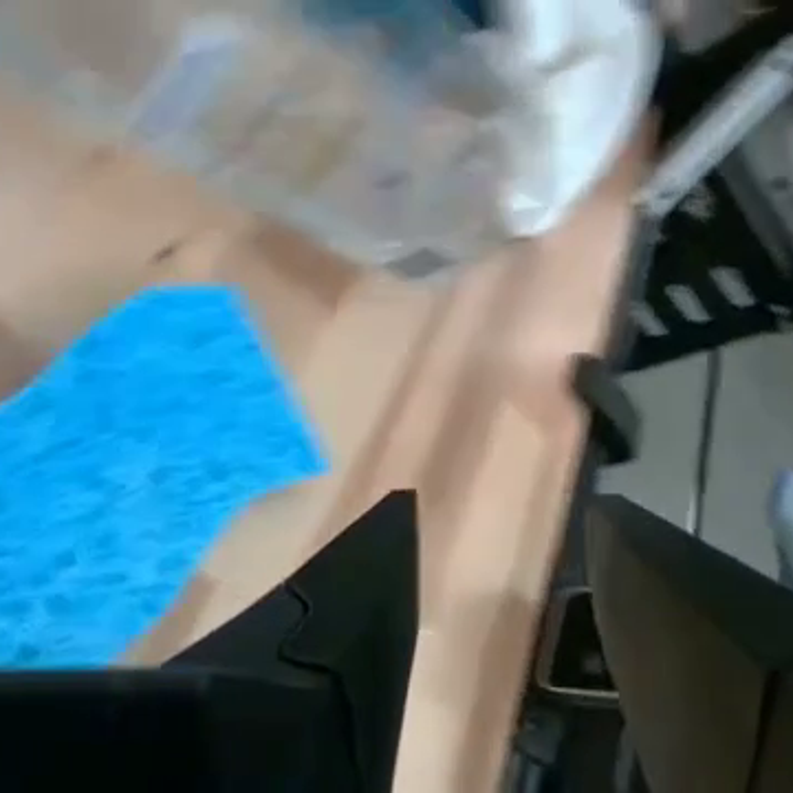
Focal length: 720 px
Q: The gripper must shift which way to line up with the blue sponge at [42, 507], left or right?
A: Hmm, left.
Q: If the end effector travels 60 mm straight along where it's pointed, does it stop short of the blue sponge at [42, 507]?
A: No
